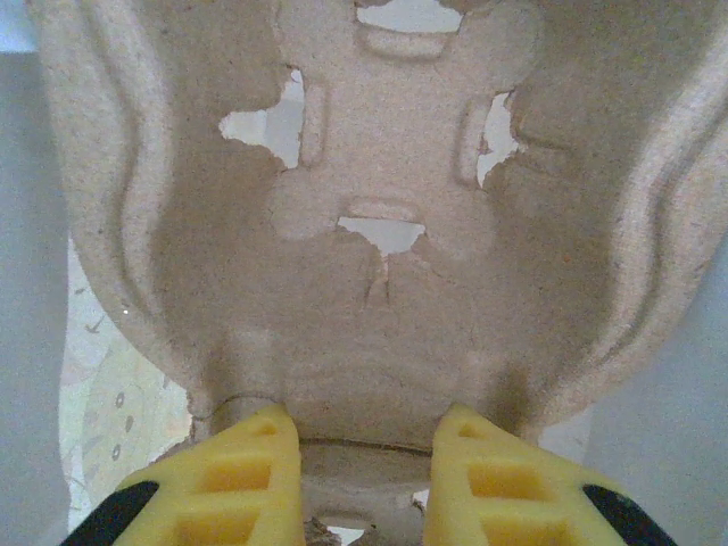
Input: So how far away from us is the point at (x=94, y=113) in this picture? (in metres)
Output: 0.065 m
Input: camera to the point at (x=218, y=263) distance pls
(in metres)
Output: 0.093 m
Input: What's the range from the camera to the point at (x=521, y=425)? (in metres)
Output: 0.089 m
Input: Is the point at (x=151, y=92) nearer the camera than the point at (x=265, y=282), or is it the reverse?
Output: the point at (x=151, y=92)
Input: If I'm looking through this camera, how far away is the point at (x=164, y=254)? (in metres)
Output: 0.080 m
